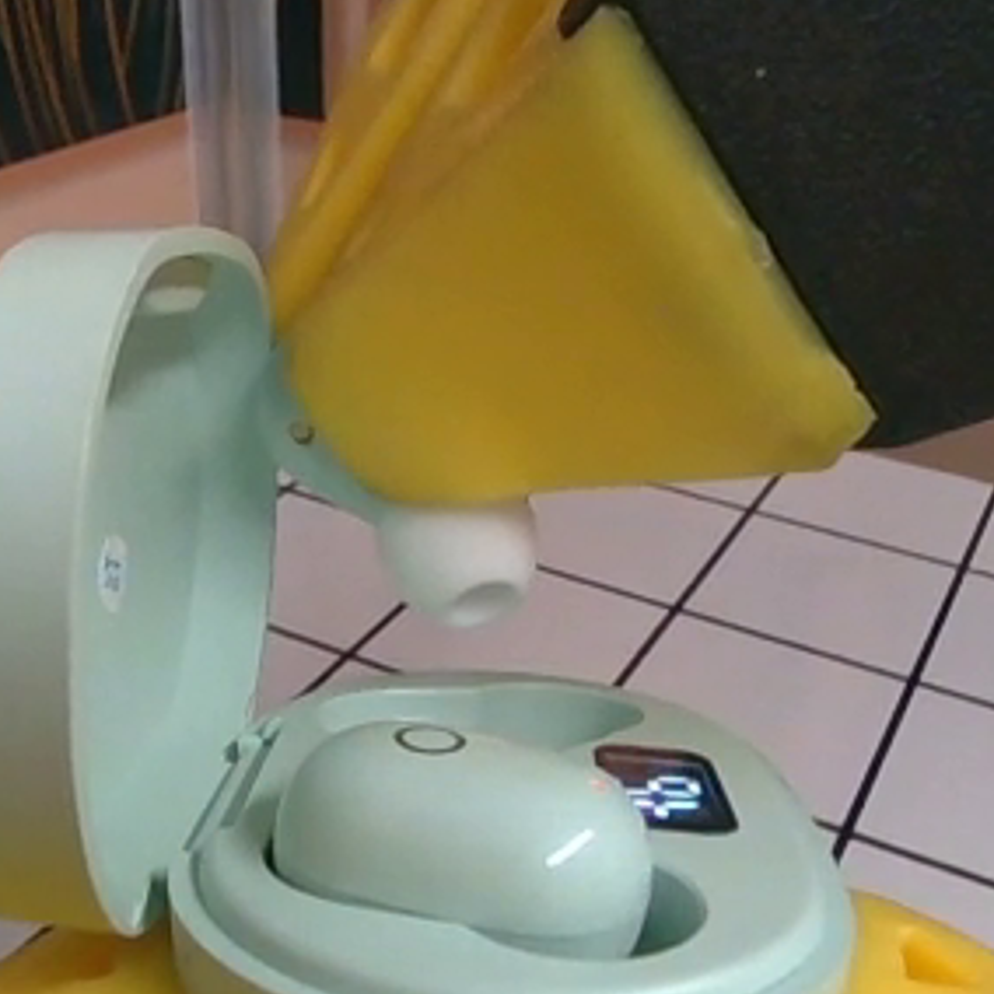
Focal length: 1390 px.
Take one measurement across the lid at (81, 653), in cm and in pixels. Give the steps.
True size ≈ 3.5 cm
Edge pixels: (51, 921), (130, 236)
Size in the image = √((130 − 51)² + (921 − 236)²) = 690 px
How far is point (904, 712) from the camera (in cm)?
52.8
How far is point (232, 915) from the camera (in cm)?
7.2
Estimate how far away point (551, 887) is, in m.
0.07
